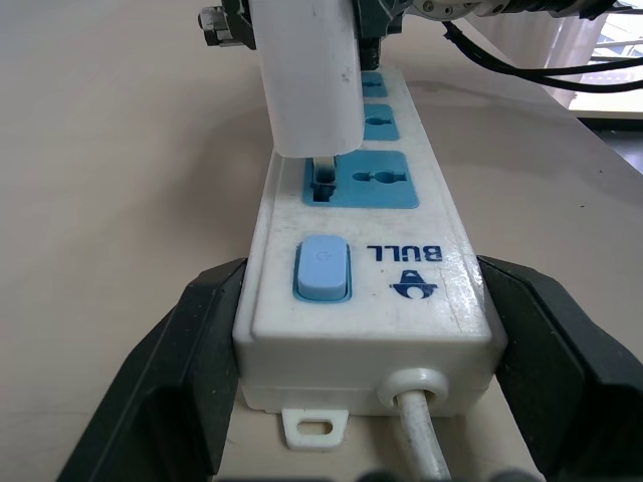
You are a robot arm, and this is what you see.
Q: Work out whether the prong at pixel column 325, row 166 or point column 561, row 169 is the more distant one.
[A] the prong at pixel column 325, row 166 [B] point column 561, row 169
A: B
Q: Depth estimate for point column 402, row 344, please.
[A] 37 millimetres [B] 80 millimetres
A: B
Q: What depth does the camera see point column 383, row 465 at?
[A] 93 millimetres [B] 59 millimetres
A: A
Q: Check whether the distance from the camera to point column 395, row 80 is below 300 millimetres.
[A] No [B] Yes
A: B
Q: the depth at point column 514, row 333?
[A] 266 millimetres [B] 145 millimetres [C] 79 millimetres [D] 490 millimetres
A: C
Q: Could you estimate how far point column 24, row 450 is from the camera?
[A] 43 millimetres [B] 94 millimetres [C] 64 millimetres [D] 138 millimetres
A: B
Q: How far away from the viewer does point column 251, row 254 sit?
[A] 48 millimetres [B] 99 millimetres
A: B
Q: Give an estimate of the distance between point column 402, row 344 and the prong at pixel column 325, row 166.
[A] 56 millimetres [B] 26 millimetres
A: A
